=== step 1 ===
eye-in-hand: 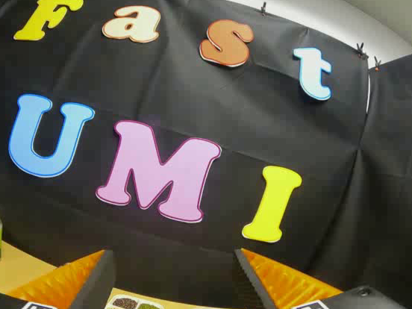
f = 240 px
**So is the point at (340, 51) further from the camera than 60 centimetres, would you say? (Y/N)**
Y.

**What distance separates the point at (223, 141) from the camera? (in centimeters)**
81.4 centimetres.

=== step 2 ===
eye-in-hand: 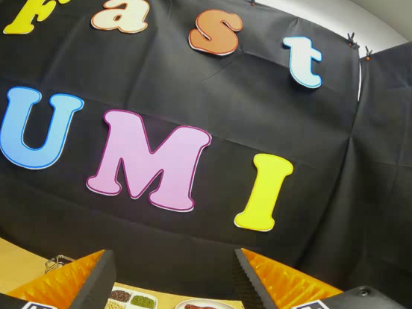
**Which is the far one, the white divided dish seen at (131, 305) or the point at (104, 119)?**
The point at (104, 119).

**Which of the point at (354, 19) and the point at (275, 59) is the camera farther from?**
The point at (354, 19).

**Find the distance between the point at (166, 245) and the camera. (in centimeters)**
73.0 centimetres.

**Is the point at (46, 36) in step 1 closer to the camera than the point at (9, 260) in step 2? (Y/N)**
N.

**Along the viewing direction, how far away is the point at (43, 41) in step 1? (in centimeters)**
76.4 centimetres.

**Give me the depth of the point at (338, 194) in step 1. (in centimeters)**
86.6 centimetres.

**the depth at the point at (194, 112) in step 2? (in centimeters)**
80.0 centimetres.

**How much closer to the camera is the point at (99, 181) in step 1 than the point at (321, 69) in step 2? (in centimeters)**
19.4 centimetres.

